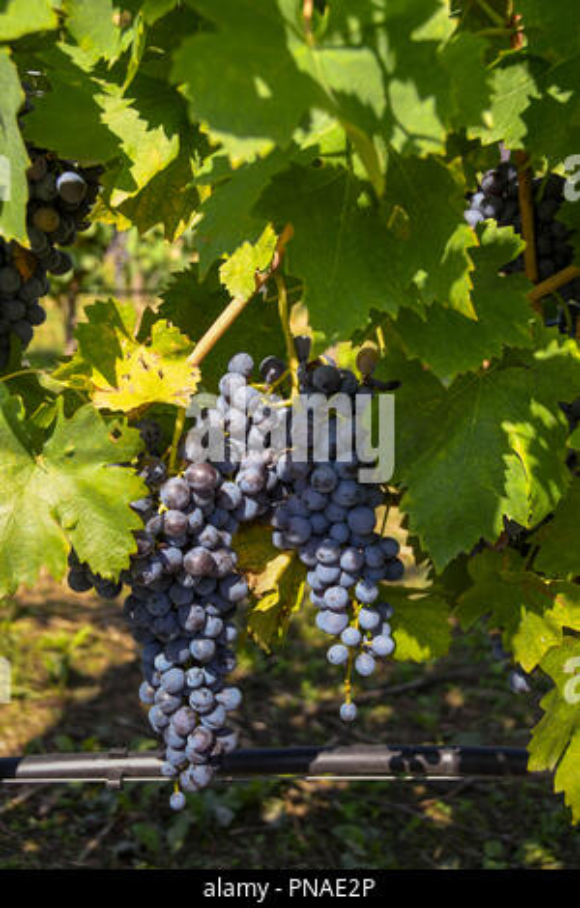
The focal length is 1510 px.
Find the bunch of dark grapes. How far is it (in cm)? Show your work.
Location: (209, 559)
Endpoints: (171, 802), (310, 366)
Size in the image = √((310 − 171)² + (802 − 366)²) = 458 px
Actual size ≈ 26.3 cm
Depth = focal length × actual size ÷ size in the image = 1510 × 26.3 ÷ 458 = 86.7 cm
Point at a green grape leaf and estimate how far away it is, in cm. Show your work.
Location: (335, 250)
Endpoints: (296, 167), (364, 321)
Size in the image = √((364 − 296)² + (321 − 167)²) = 168 px
Actual size ≈ 8.6 cm
Depth = focal length × actual size ÷ size in the image = 1510 × 8.6 ÷ 168 = 77.3 cm
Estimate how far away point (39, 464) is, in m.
0.83
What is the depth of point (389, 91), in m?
0.68
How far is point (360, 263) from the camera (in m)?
0.77
